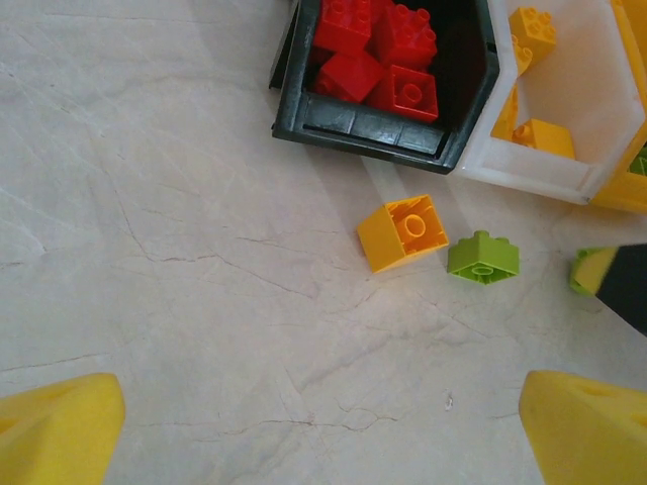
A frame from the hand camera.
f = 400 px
(1) closer to camera: the white translucent plastic bin at (526, 177) or the black rectangular plastic bin at (354, 126)?
[A] the black rectangular plastic bin
[B] the white translucent plastic bin
Solution: [A]
(2) distance from camera to the surface at (466, 449)?
[A] 23 cm
[B] 7 cm
[C] 13 cm
[D] 42 cm
Solution: [A]
(3) How far is the black rectangular plastic bin at (354, 126) to the pale marbled table at (182, 253)?
[A] 12 cm
[B] 22 cm
Solution: [A]
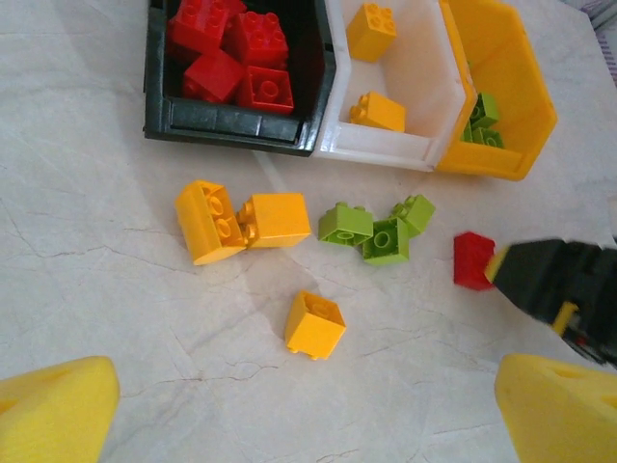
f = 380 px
(4) closer to camera: the surface at (512, 431) or the surface at (30, 346)?
[A] the surface at (512, 431)
[B] the surface at (30, 346)
Solution: [A]
(5) distance from camera to the red brick at (473, 260)?
[A] 15 cm
[B] 23 cm
[C] 51 cm
[D] 34 cm
Solution: [D]
(6) How far is the red brick at (473, 260) to the single yellow-orange brick at (315, 325)?
[A] 10 cm
[B] 31 cm
[C] 5 cm
[D] 17 cm
Solution: [D]
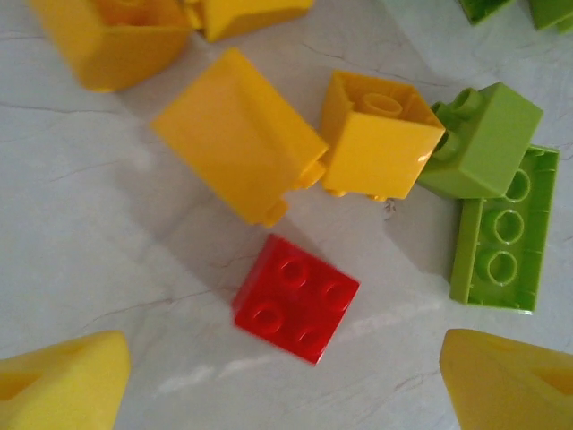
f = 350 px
(7) distance from camera to the table at (107, 269)?
[A] 7 cm
[B] 12 cm
Solution: [B]
(8) How far is the table at (107, 269) to the surface at (132, 316)?
[A] 7 cm
[B] 2 cm
[C] 5 cm
[D] 3 cm
Solution: [B]
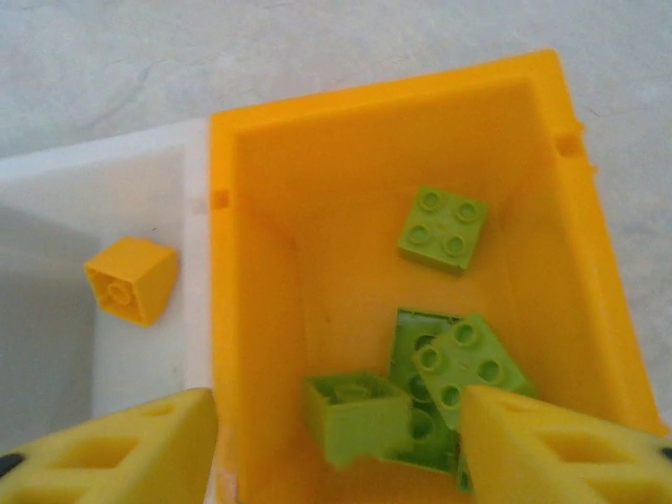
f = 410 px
(9) distance from camera to the surface at (608, 143)?
[A] 9 cm
[B] 20 cm
Solution: [B]
(10) How far is the green brick at (352, 415) to the surface at (55, 128)?
[A] 58 cm
[B] 128 cm
[C] 27 cm
Solution: [C]
